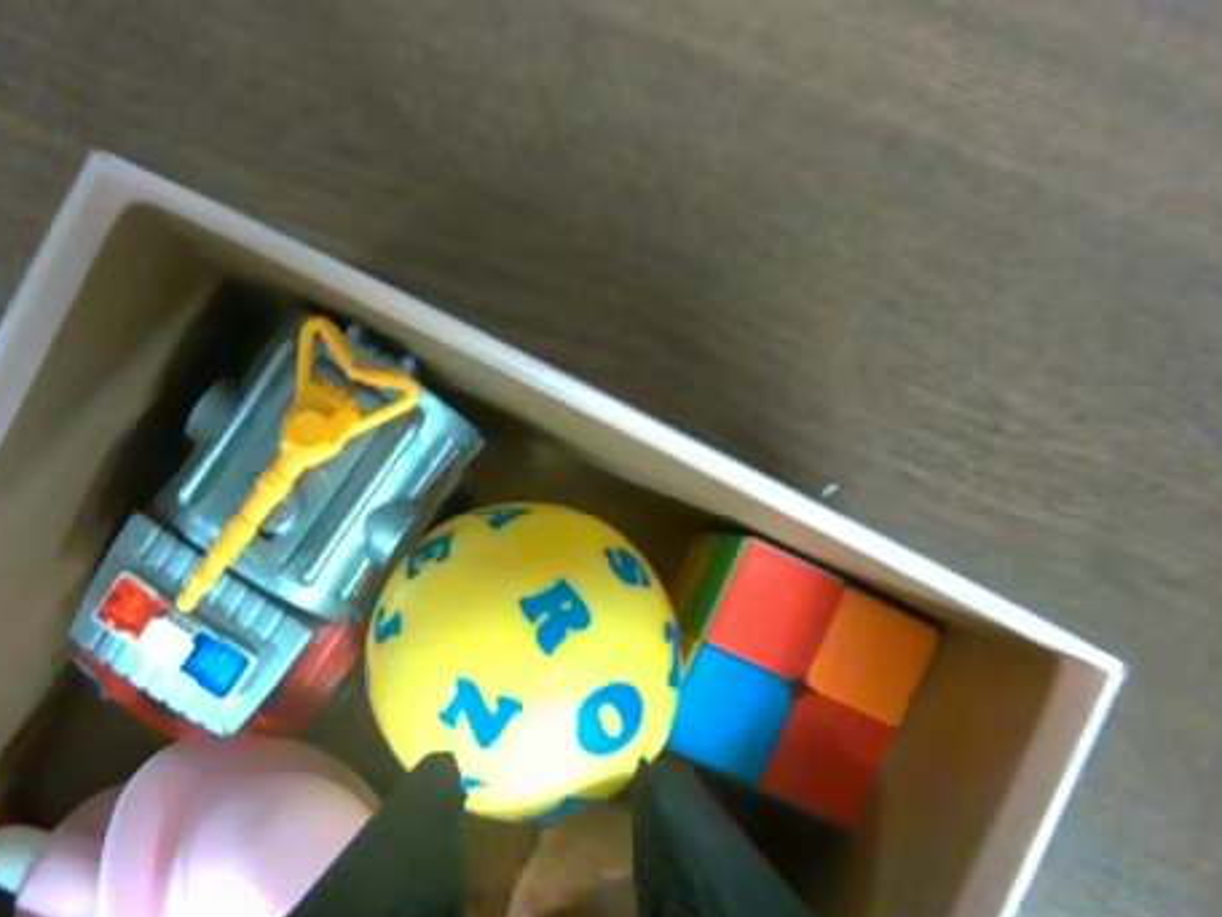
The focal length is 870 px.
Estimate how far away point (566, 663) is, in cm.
16.1
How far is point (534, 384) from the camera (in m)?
0.146
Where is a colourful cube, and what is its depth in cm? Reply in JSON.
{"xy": [829, 749], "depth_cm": 19.2}
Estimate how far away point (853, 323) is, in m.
0.249
